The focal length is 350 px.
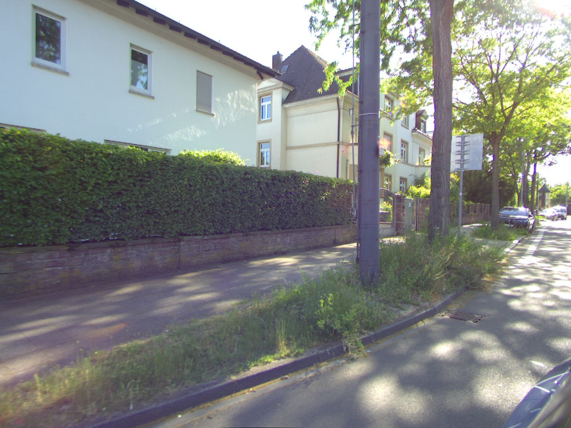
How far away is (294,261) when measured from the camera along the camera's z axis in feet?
26.8

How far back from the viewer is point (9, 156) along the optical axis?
14.2 feet

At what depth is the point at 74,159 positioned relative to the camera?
5.03 meters

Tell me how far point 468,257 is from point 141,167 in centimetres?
685

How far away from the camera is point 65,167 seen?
15.9 feet

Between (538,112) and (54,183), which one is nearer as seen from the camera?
(54,183)

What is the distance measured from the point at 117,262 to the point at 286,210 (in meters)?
4.68

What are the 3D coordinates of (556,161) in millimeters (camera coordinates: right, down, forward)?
(33583, -6317, 46378)

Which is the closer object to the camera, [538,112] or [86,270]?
[86,270]

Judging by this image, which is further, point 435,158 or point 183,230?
point 435,158

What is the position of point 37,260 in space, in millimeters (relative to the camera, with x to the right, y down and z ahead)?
(-3443, 625, 4695)

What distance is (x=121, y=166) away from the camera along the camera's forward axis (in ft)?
18.3

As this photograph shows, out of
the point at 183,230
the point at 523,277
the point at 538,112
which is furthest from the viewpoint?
the point at 538,112

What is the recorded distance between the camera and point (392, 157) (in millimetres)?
29517

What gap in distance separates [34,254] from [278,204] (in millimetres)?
5624

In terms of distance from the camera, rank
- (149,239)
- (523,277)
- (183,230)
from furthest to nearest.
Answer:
1. (523,277)
2. (183,230)
3. (149,239)

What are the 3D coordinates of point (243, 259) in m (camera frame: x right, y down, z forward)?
(-0.98, 1.00, 8.06)

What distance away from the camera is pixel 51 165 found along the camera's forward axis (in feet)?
15.4

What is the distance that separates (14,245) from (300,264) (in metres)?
5.15

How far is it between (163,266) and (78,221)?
171 centimetres

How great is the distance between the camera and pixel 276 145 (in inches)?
973

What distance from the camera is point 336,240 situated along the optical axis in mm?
11627

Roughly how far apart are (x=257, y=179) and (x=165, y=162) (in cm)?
241
